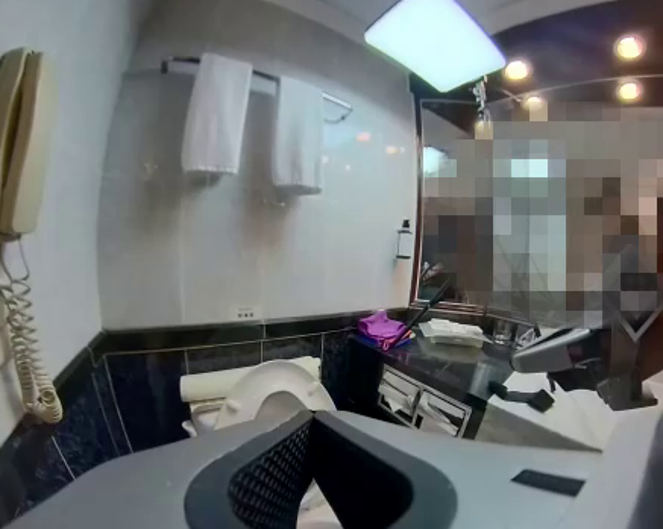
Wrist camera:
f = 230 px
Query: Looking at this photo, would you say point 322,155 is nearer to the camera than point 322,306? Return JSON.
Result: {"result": true}
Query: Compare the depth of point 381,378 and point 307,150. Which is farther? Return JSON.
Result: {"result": "point 381,378"}
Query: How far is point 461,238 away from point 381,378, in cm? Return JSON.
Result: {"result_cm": 79.0}
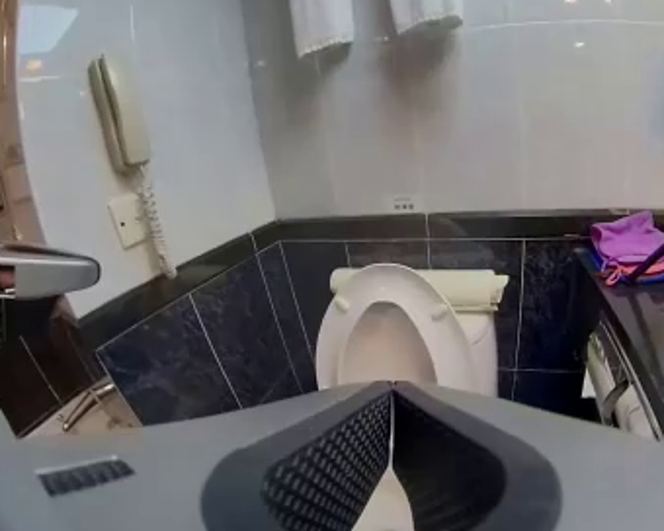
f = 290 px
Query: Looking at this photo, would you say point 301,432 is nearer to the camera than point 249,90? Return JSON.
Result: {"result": true}
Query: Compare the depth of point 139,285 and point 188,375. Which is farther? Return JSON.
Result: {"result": "point 188,375"}
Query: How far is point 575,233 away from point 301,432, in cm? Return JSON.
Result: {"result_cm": 70.2}
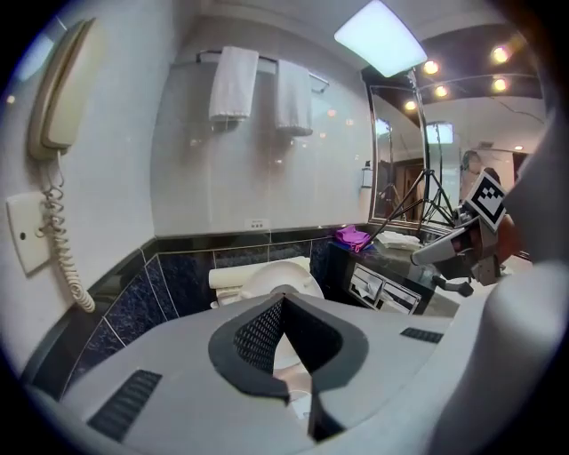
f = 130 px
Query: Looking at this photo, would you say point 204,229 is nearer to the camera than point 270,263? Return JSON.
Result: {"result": false}
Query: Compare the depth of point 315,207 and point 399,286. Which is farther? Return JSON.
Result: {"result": "point 315,207"}
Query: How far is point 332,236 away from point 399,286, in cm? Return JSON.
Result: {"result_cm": 41.6}
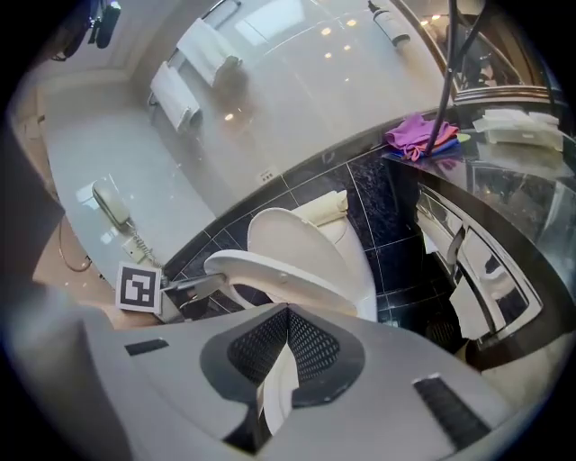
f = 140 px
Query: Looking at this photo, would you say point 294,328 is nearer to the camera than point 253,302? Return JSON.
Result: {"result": true}
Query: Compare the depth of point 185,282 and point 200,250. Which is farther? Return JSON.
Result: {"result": "point 200,250"}
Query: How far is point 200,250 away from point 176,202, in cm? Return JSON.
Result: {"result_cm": 26.6}
